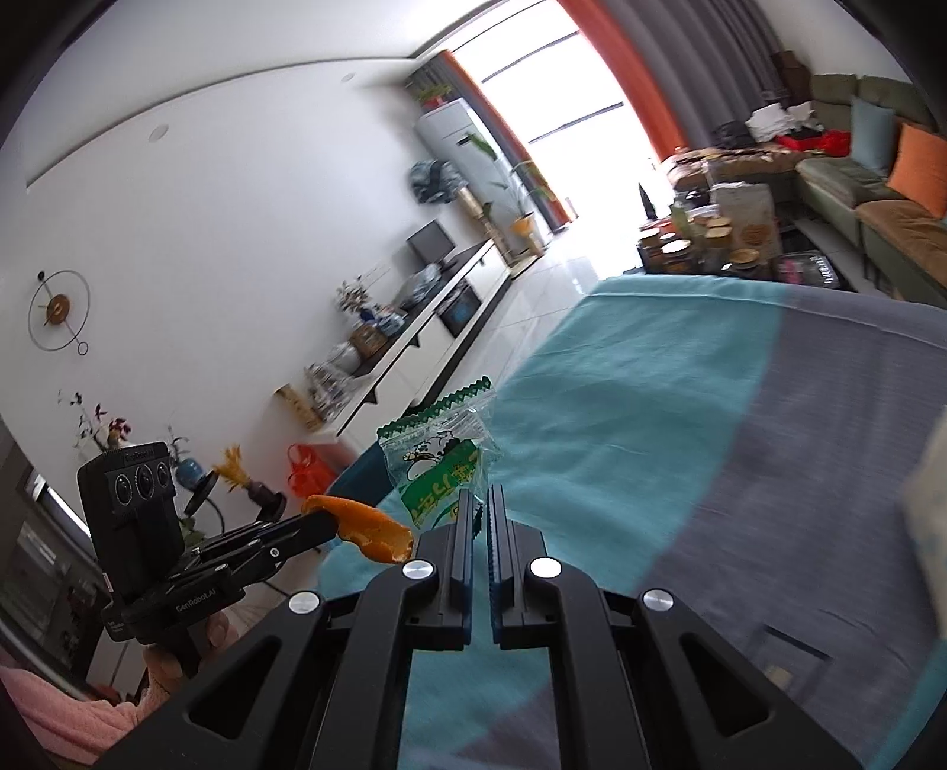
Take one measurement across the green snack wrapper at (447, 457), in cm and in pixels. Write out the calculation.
Physical size ≈ 4.6 cm
Edge pixels: (393, 484), (490, 437)
Size in pixels = √((490 − 393)² + (484 − 437)²) = 108 px
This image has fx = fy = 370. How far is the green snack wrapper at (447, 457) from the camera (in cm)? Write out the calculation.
Depth = focal length × physical size / size in pixels = 370 × 4.6 / 108 = 15.8 cm
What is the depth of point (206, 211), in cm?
134.6
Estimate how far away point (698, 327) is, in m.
0.226
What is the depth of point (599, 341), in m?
0.283
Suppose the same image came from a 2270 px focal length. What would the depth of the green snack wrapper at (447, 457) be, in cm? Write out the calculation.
Depth = focal length × physical size / size in pixels = 2270 × 4.6 / 108 = 96.7 cm
